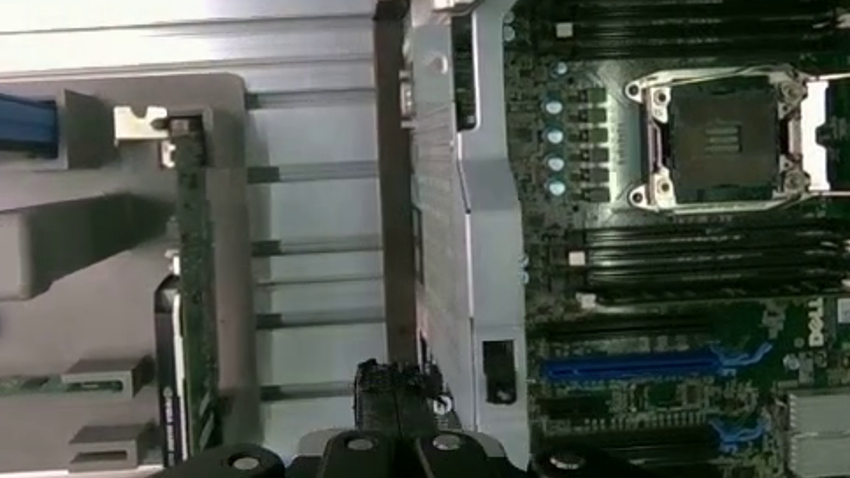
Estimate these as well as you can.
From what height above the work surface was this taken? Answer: 37.4 cm
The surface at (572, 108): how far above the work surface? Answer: 1.7 cm
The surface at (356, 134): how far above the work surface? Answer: 0.0 cm
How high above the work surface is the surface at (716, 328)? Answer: 1.8 cm
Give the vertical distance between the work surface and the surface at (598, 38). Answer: 1.9 cm
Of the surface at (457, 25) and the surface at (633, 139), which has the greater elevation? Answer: the surface at (457, 25)
